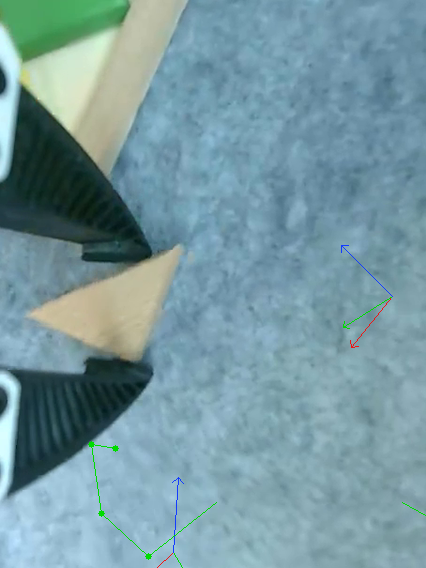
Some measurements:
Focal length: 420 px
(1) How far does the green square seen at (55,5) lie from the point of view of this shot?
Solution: The scene depth at the green square seen at (55,5) is 11.5 cm.
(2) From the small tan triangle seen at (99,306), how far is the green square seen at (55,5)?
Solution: The vector from the small tan triangle seen at (99,306) to the green square seen at (55,5) has a length of 8.2 cm.
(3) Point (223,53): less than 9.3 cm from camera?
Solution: Nope.
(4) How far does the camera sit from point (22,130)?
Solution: The distance from the camera to point (22,130) is 7.9 cm.
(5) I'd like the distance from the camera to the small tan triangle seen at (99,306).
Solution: The small tan triangle seen at (99,306) sits 11.2 cm from the camera.
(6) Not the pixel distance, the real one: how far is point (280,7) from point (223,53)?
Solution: The Euclidean distance from point (280,7) to point (223,53) measures 1.9 cm.
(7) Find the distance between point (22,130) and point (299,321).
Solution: The distance of point (22,130) from point (299,321) is about 7.8 cm.
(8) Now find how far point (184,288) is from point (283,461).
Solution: The 3D distance between point (283,461) and point (184,288) comes to 5.4 cm.
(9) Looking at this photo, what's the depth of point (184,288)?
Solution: Measured from the camera, point (184,288) is 11.8 cm away.
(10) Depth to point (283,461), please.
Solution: Along the camera's viewing axis, point (283,461) is 11.4 cm out.
